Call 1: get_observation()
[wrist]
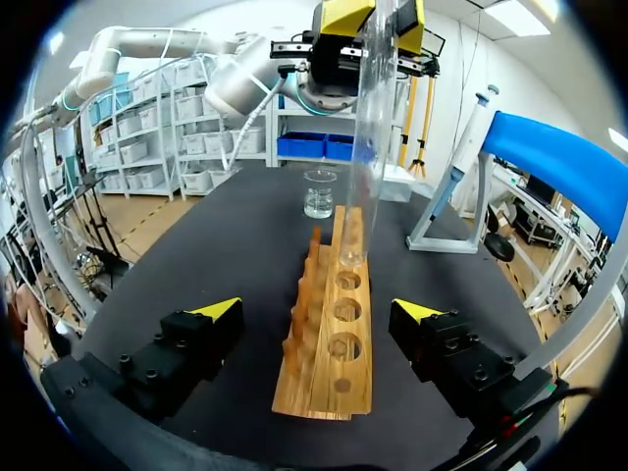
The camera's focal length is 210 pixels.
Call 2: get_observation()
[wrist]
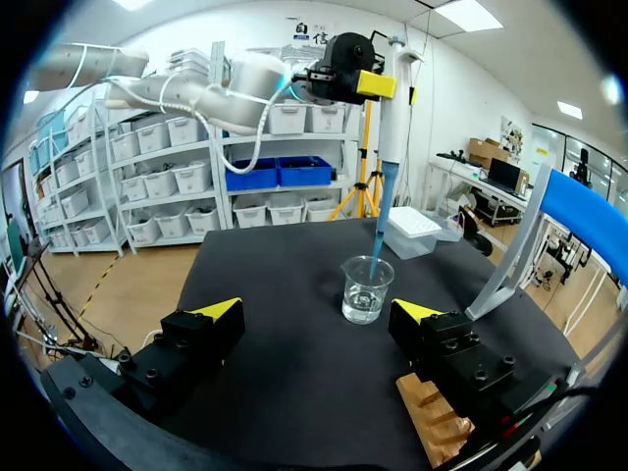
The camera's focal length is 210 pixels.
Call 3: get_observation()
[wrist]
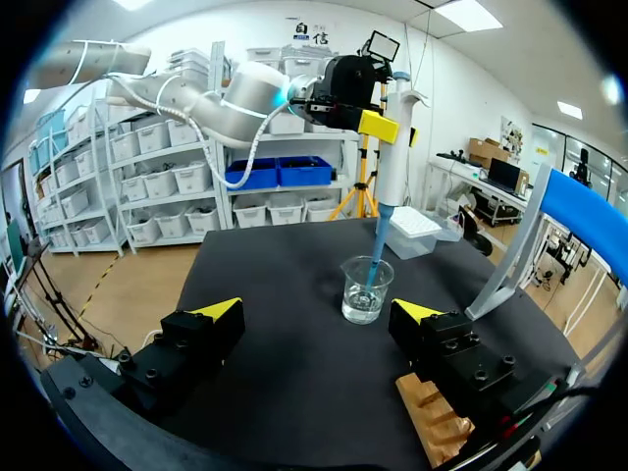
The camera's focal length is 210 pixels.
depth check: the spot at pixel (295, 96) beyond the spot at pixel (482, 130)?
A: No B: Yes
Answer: A
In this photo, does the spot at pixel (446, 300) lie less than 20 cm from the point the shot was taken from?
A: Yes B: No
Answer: B
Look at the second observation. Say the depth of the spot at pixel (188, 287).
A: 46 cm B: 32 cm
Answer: B
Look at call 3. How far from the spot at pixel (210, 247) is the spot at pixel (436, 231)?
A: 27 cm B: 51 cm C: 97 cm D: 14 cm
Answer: B
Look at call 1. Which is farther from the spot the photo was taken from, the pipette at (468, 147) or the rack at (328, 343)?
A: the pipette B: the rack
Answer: A
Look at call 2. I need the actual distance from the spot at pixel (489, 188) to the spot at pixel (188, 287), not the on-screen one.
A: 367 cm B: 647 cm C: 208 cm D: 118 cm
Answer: C
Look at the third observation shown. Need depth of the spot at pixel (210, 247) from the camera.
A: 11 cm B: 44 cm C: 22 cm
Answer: B
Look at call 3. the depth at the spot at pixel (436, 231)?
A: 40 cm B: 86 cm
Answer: A
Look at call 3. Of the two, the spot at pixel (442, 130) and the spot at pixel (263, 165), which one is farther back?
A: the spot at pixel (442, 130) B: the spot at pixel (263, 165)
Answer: A
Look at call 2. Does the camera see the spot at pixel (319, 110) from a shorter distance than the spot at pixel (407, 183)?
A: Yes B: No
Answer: A
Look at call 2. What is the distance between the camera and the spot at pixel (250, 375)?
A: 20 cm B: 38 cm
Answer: A
